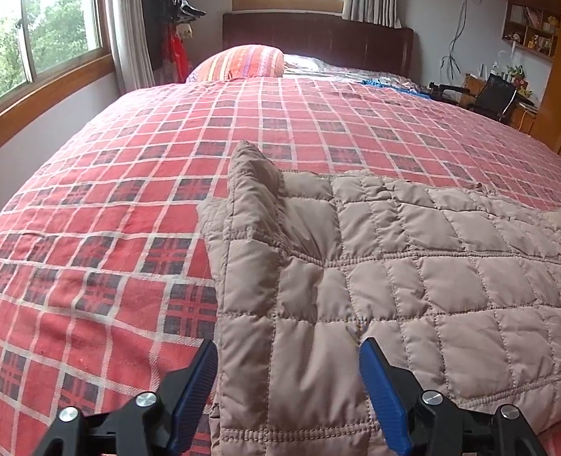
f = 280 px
the bed seen at (104, 241) depth from viewpoint:
10.2 inches
the surface at (426, 59) depth from viewpoint:
88.9 inches
the beige quilted jacket seen at (403, 287) depth from viewpoint:
6.3 inches
the surface at (228, 100) depth from viewpoint:
21.9 inches
the surface at (183, 232) depth from viewpoint:
10.5 inches
